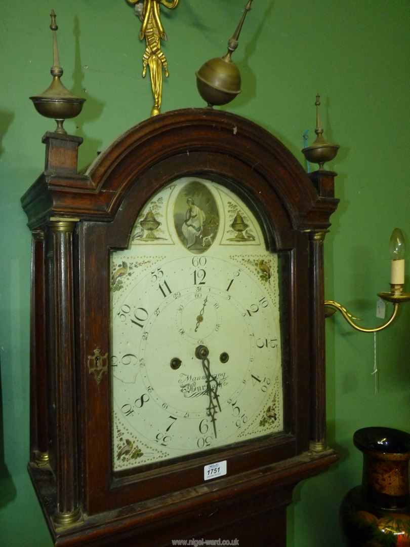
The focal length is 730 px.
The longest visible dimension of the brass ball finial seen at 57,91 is 17.8 cm.
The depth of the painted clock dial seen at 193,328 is 117.7 cm.
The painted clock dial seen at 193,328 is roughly 27.0 cm across.
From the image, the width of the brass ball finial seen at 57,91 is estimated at 7.9 cm.
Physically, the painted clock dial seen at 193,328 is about 44.7 cm in length.
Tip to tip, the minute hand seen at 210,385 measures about 15.2 cm.
